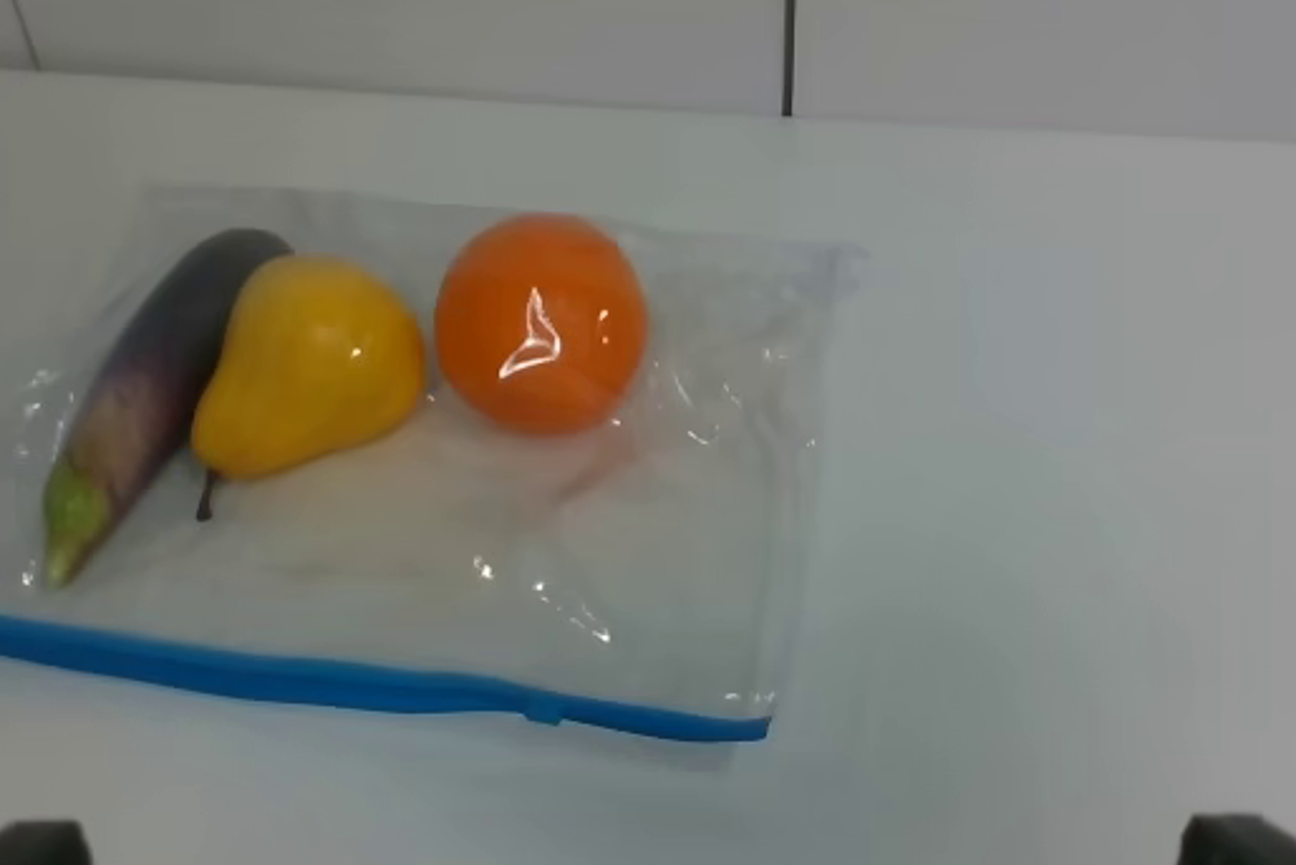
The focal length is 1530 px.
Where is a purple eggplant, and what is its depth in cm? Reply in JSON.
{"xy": [132, 427], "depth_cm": 52.4}
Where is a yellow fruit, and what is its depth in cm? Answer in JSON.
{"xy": [321, 364], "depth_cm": 52.7}
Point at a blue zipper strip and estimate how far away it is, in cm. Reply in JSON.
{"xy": [238, 674], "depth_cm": 48.9}
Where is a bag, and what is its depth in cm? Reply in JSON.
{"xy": [603, 578], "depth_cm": 51.1}
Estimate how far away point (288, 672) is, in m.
0.486
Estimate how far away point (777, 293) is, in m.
0.612
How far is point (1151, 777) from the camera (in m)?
0.444
